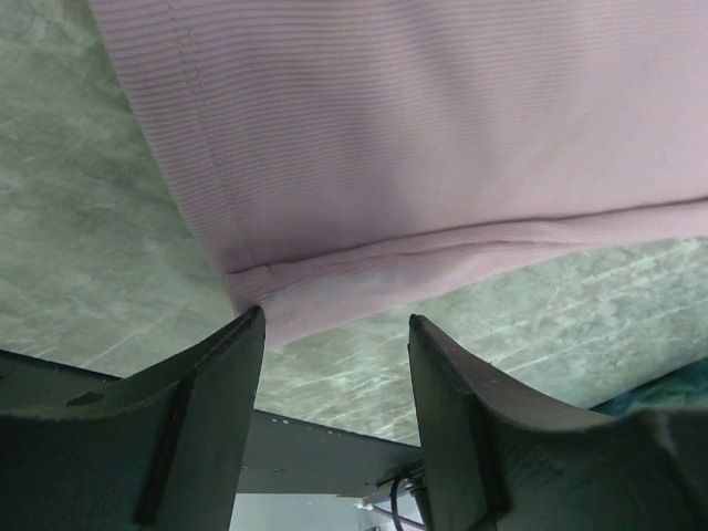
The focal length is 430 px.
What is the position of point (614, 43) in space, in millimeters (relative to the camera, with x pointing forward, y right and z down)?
(125, 77, -66)

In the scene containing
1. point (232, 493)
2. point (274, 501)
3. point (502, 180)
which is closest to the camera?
point (232, 493)

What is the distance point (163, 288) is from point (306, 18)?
4.12 inches

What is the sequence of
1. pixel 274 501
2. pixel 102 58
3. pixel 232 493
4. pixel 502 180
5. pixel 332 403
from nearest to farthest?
pixel 102 58
pixel 232 493
pixel 502 180
pixel 332 403
pixel 274 501

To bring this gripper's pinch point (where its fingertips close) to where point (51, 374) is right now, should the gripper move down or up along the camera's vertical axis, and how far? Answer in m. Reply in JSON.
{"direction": "down", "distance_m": 0.026}

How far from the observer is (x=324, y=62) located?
104mm

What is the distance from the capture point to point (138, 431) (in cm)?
6.4

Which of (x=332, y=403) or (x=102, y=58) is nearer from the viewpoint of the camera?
(x=102, y=58)

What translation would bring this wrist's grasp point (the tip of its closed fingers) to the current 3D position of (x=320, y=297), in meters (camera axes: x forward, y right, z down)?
(0.011, -0.006, -0.007)

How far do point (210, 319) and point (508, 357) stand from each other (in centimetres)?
21.9

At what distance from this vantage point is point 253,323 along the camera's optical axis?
0.133 metres

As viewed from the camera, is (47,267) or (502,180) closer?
(47,267)

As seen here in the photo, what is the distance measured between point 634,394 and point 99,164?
594 mm

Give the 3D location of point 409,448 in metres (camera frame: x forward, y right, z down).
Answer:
(0.424, 0.056, 0.177)

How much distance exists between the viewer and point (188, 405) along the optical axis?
0.269 ft

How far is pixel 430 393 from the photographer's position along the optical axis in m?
0.108

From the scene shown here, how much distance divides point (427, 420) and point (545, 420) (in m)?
0.055

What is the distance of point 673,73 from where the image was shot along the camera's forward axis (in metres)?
0.141

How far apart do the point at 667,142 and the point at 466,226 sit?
0.085 metres

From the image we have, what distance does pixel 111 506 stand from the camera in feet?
0.203

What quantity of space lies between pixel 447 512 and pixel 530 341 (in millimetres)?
233

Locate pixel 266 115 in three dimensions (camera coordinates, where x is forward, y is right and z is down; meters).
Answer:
(0.111, -0.022, -0.039)

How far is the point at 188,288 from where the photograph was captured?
0.524 feet

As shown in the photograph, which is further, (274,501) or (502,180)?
(274,501)

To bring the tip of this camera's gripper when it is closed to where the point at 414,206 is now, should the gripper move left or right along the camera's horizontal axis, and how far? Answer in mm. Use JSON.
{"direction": "right", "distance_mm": 28}

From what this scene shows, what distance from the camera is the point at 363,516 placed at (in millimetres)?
665

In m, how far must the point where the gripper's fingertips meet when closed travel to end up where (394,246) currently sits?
0.036
